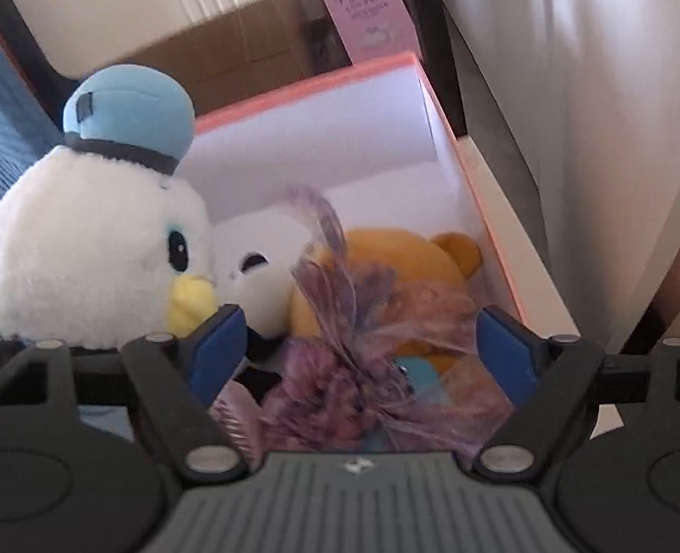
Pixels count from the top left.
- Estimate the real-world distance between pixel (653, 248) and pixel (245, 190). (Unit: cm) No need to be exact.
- approximately 34 cm
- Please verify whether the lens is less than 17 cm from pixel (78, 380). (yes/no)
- yes
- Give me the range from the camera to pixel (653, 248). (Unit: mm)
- approximately 302 mm
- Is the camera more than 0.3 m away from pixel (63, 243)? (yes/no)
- no
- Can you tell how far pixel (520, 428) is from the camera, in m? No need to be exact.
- approximately 0.06 m
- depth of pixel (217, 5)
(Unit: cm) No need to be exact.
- approximately 32 cm
